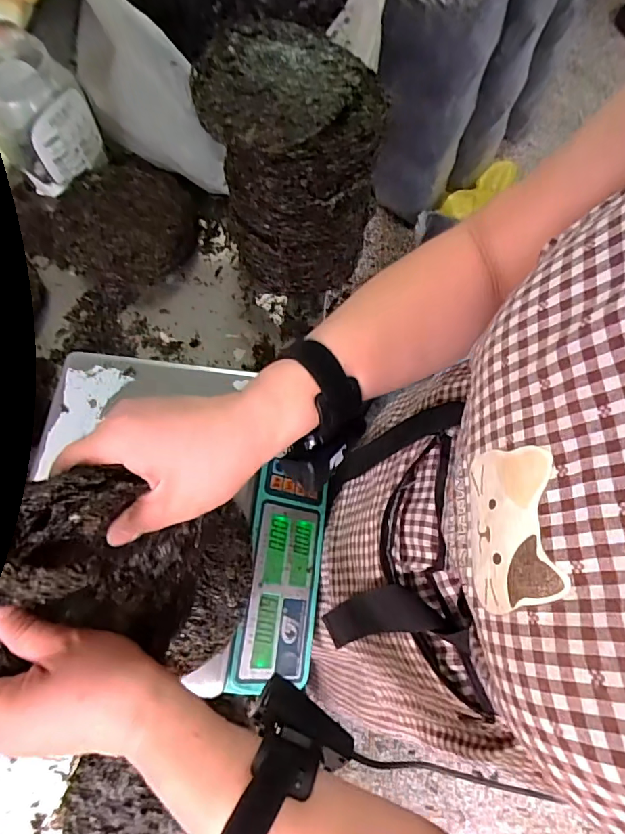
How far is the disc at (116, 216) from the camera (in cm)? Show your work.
Opposite edges: (52, 221), (198, 221)
True size ~ 24.3 cm
Size in pixels = 198 - 52 = 146 px
Focal length ~ 480 px
Depth = focal length * true size / size in pixels = 480 * 24.3 / 146 = 79.9 cm
